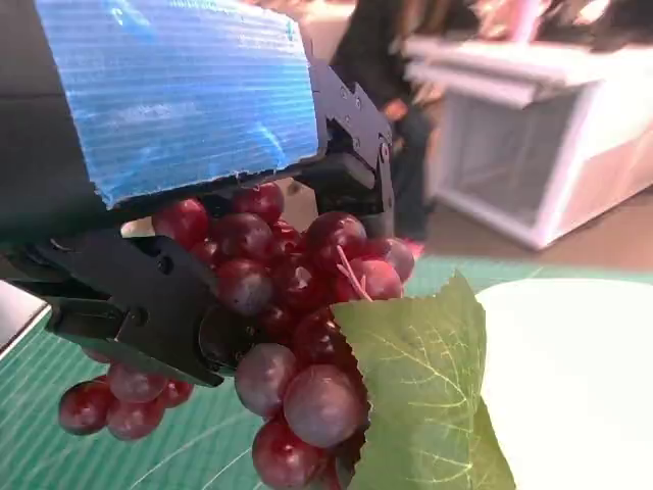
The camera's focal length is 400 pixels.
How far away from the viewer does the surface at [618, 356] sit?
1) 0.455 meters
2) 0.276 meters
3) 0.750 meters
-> 2
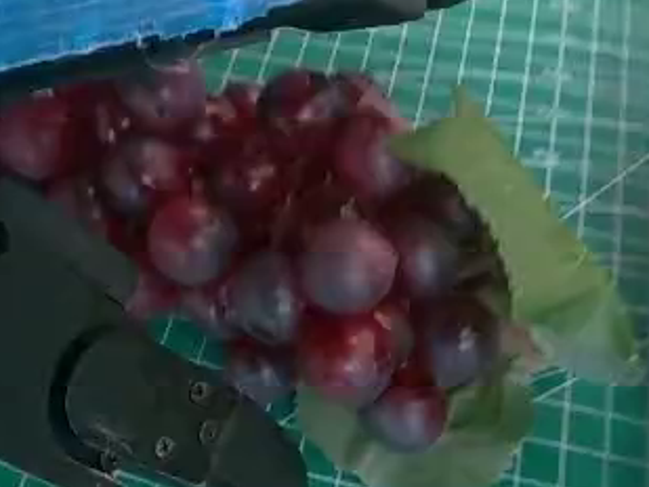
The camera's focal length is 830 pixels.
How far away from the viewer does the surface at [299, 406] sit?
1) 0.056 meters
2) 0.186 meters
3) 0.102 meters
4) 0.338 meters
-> 2
